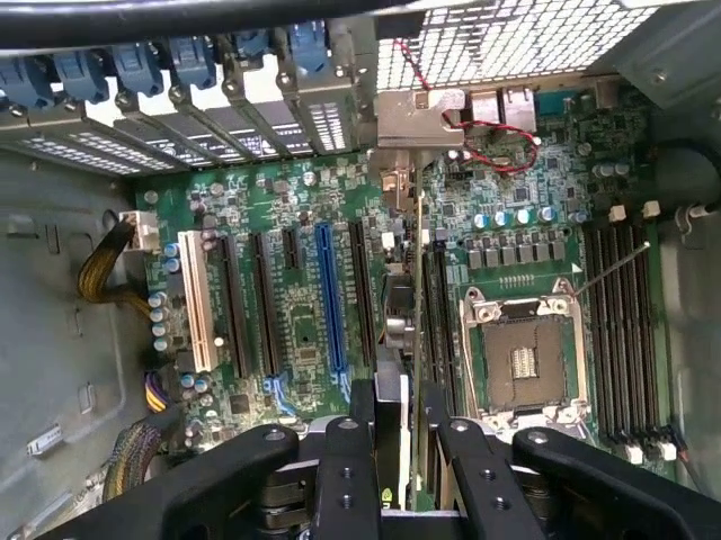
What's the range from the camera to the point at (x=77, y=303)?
0.226 m.

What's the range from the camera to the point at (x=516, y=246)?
0.272 m.

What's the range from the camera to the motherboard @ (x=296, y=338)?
0.280 m.

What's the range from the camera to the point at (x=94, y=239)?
0.245 m.

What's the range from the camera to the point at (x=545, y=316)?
0.274 m.

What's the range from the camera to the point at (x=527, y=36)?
0.179 m.

